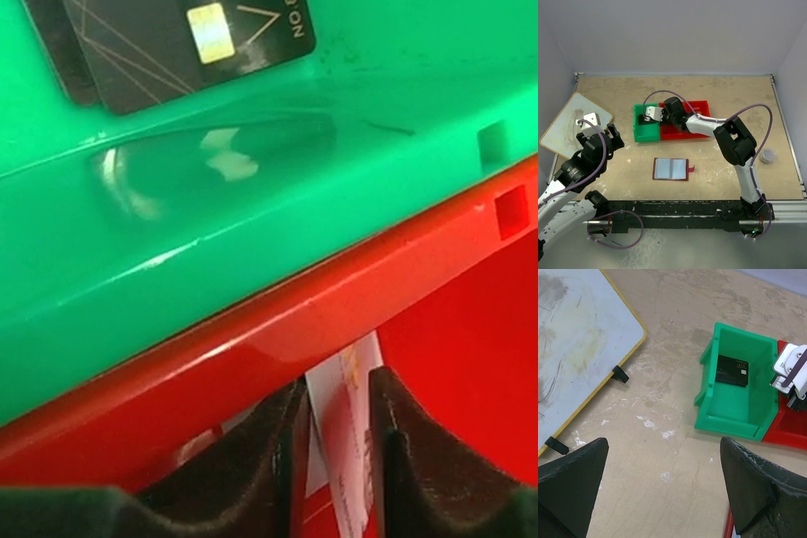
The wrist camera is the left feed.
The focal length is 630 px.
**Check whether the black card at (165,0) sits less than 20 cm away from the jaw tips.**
yep

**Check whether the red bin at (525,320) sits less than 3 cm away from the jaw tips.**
nope

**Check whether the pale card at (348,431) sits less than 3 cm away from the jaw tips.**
yep

